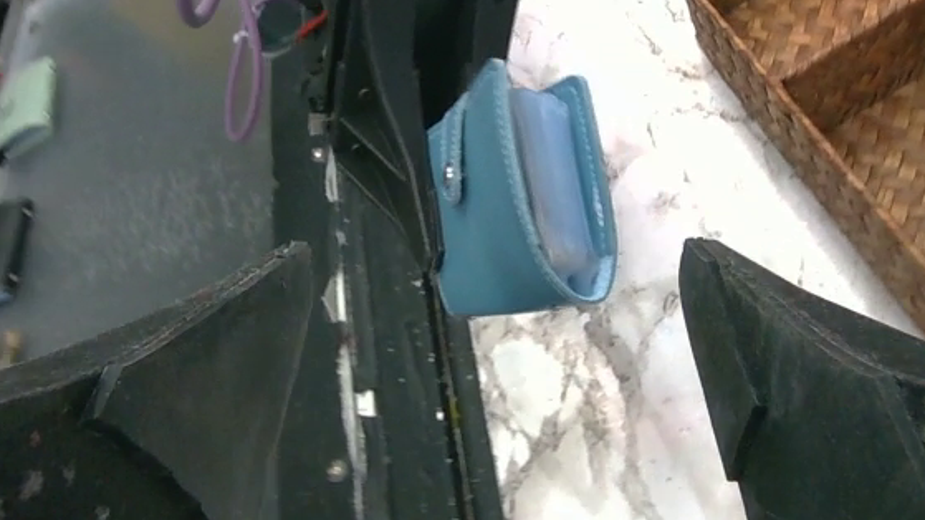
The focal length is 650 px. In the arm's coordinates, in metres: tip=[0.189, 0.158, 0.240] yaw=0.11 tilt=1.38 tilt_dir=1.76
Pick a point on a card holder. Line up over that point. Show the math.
Card holder: pixel (531, 247)
Where the gripper would land: (567, 312)
Error right in the picture ≈ -0.004 m
Error up in the picture ≈ 0.016 m
Picture right, in the arm's axes = (cos(yaw), sin(yaw)) = (cos(0.11), sin(0.11)) = (0.994, 0.110)
Picture up, in the arm's axes = (-sin(yaw), cos(yaw)) = (-0.110, 0.994)
Move = error right × picture right + error up × picture up = -0.004 × (0.994, 0.110) + 0.016 × (-0.110, 0.994) = (-0.006, 0.015) m
Goal = tip + move = (0.189, 0.158) + (-0.006, 0.015) = (0.183, 0.173) m
Length of the move = √((-0.006)² + 0.015²) = 0.016 m
Already lined up (within 0.02 m)? 0.016 < 0.02, so yes
